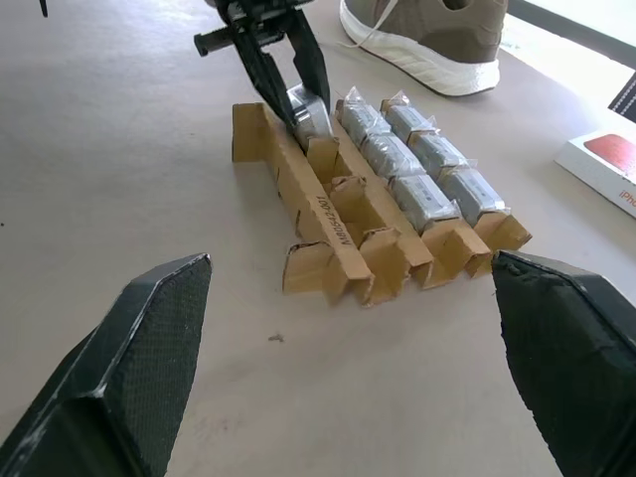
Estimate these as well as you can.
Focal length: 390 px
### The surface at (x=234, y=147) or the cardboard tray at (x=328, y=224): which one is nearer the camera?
The cardboard tray at (x=328, y=224).

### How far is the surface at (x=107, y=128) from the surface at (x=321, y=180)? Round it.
18 cm.

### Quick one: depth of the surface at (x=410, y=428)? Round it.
19 cm.

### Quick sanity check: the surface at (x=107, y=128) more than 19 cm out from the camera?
Yes.

